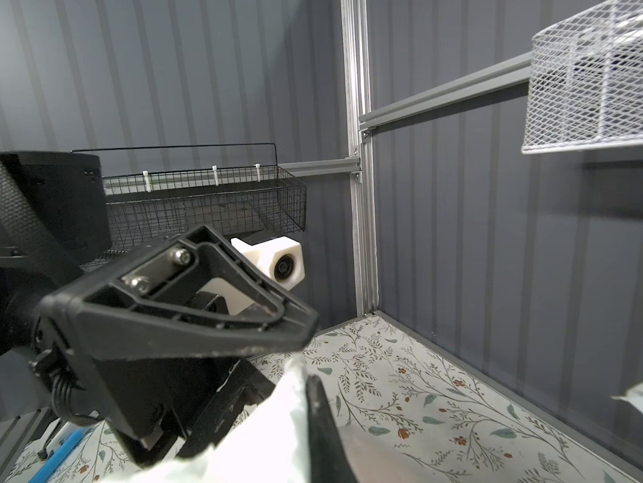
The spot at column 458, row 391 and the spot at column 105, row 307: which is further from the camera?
The spot at column 458, row 391
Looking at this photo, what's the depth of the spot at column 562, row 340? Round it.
~40 cm
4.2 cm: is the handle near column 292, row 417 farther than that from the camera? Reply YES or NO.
YES
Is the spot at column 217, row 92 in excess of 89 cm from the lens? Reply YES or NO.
NO
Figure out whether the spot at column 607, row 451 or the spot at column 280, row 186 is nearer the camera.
The spot at column 607, row 451
